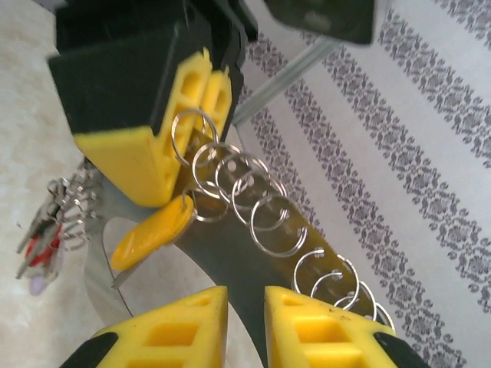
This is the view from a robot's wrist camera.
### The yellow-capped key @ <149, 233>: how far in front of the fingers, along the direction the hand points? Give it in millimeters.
33

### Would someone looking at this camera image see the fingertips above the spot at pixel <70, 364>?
yes

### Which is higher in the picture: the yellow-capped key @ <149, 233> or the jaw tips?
the yellow-capped key @ <149, 233>

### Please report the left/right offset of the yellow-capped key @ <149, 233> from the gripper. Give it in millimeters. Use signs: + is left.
39

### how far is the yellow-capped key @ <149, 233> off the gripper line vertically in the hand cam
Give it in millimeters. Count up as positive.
3

